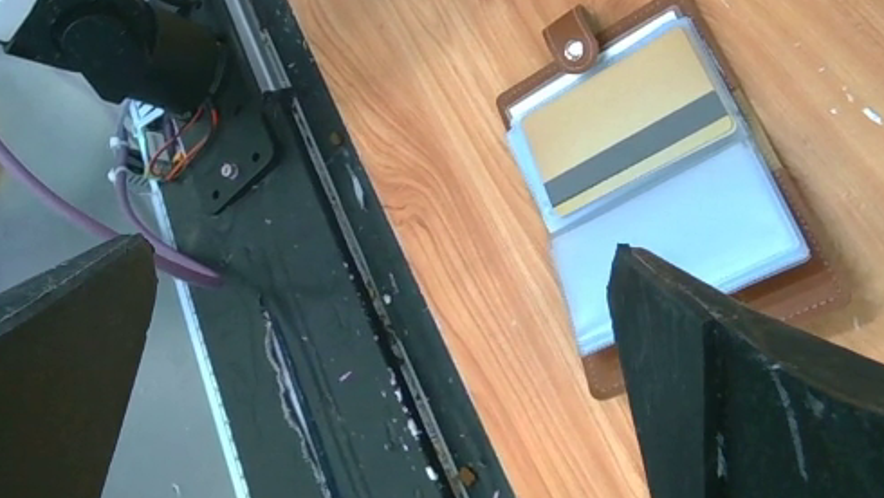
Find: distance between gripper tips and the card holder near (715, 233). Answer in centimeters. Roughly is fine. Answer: 19 centimeters
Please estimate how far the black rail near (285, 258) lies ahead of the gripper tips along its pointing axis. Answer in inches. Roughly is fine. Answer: 7 inches
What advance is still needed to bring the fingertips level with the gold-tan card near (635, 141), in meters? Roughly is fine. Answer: 0.14 meters
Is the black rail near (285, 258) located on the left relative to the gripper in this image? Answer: yes
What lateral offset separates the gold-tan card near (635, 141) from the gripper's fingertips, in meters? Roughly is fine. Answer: 0.10 meters to the right
